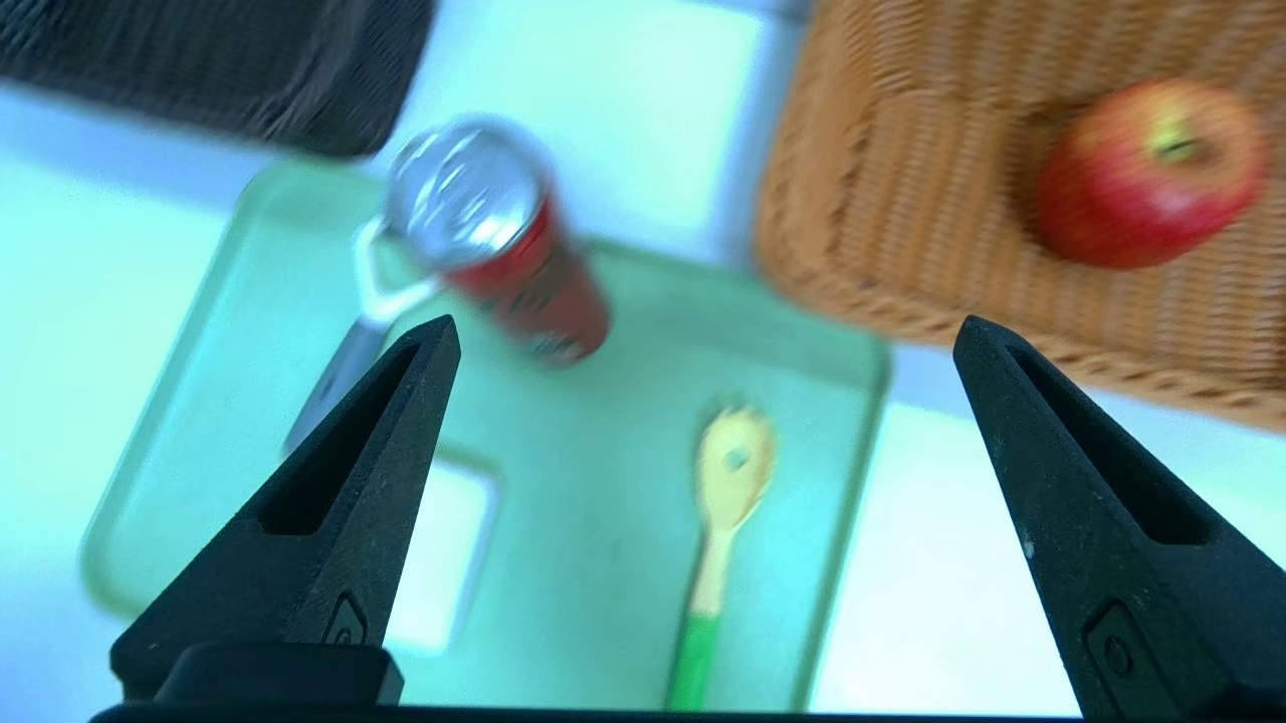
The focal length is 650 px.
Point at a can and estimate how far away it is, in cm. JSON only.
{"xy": [470, 209], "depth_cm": 20.9}
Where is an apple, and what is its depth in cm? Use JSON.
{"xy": [1153, 172], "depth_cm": 26.6}
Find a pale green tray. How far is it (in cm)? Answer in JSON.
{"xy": [583, 433], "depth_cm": 34.6}
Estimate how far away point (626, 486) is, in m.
0.338
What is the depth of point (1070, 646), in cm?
8.3
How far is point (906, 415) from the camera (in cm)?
33.6
